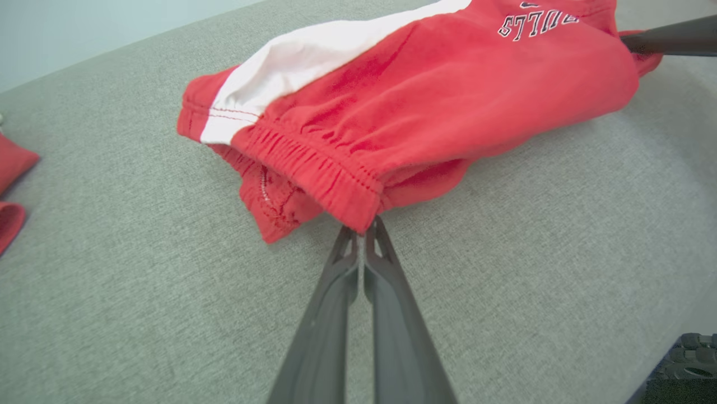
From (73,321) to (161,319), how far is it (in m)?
0.043

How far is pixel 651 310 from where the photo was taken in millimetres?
136

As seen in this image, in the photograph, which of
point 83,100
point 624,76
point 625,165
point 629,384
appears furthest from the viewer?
point 83,100

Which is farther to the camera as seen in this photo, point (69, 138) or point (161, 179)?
point (69, 138)

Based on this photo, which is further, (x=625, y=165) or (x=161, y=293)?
(x=625, y=165)

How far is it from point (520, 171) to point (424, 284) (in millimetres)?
92

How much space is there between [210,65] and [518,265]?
25.3 cm

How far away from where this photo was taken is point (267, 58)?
0.124 meters

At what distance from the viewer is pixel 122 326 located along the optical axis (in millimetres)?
117

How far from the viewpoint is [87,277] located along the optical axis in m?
0.127

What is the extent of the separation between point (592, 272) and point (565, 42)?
0.446ft

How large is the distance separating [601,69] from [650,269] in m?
0.115

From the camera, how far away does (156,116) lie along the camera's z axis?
181mm

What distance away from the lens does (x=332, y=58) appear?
0.143m

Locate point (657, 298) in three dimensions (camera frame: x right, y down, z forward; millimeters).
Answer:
(164, 57, 139)

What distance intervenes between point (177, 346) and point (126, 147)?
5.08 inches

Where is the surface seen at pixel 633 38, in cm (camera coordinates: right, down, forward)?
(20.1, -11.4, 18.5)

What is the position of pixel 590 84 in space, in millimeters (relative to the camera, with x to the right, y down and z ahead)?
(126, -60, 142)

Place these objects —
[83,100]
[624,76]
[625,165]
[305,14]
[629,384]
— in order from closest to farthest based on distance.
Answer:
[629,384] < [624,76] < [625,165] < [83,100] < [305,14]

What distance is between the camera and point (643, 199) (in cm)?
16.2

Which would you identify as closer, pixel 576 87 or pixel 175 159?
pixel 576 87

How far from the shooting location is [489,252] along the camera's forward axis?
0.139m

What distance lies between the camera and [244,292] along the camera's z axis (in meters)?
0.125
